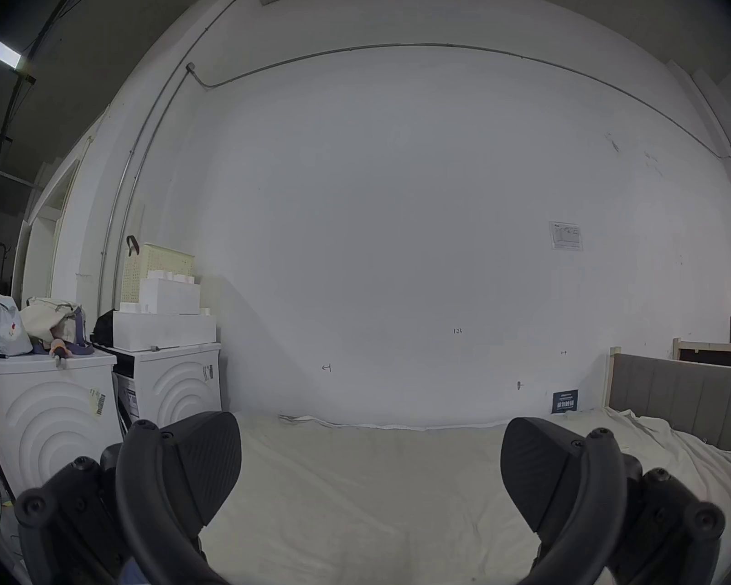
Where in the image can you see a bed?
363,516
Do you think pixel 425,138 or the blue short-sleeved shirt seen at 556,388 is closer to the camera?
blue short-sleeved shirt not visible
